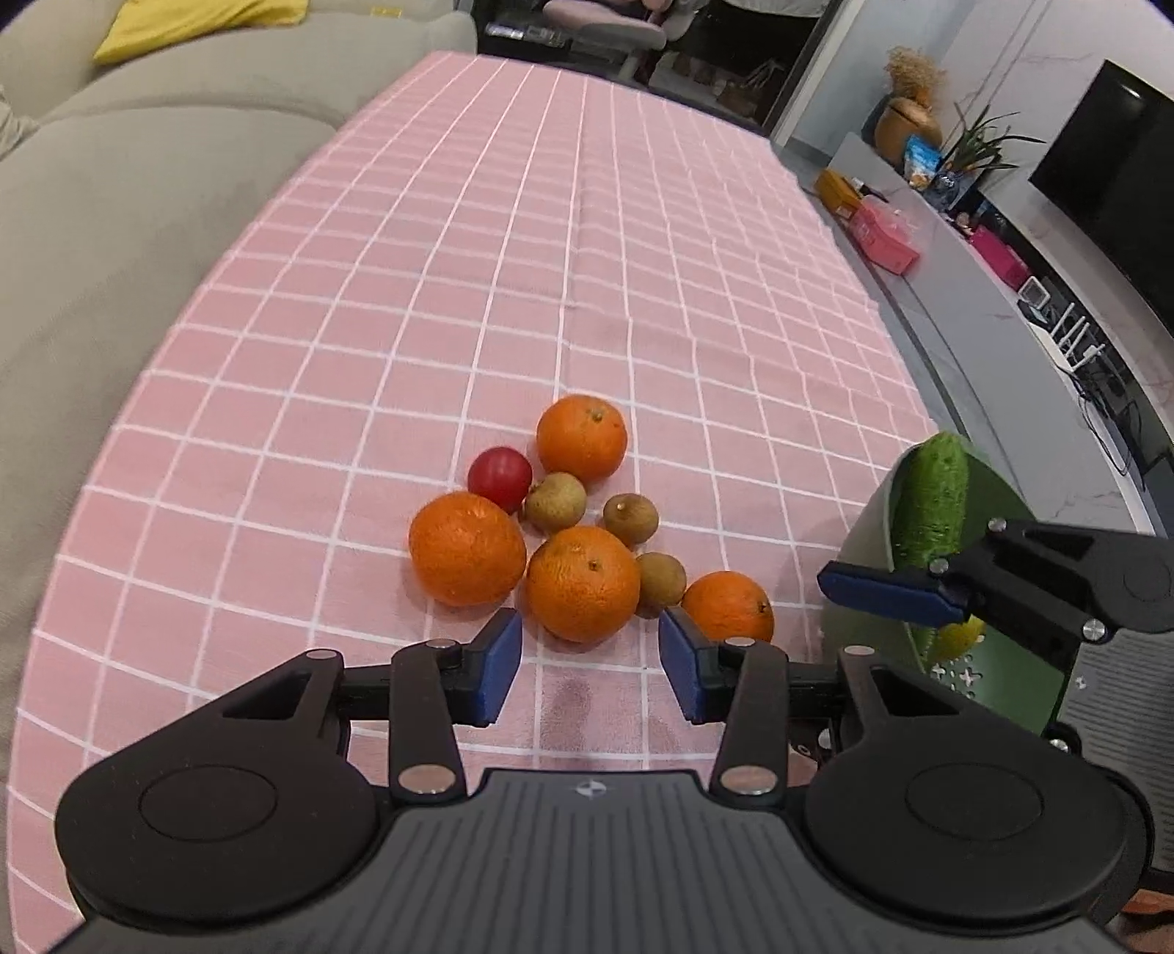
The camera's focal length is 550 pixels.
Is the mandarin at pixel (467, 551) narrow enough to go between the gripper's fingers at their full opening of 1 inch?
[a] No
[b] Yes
[a]
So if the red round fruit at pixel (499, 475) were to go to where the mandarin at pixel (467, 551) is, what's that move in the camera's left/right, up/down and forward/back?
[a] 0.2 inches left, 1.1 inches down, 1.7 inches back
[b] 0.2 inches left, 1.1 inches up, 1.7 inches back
[a]
